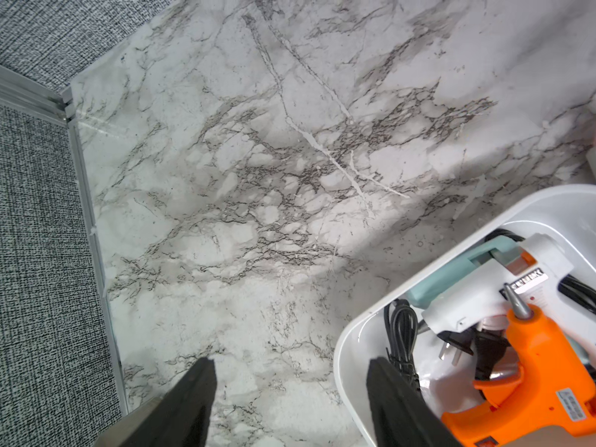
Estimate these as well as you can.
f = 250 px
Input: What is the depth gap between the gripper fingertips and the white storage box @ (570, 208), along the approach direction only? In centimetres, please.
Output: 11.1 centimetres
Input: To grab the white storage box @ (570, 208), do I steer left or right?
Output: Right
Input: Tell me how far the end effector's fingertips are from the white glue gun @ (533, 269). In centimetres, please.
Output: 19.1 centimetres
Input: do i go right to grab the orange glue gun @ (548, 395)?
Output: Yes
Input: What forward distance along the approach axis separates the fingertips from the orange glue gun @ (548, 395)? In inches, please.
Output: 1.7 inches
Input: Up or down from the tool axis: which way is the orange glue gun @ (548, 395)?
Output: Down
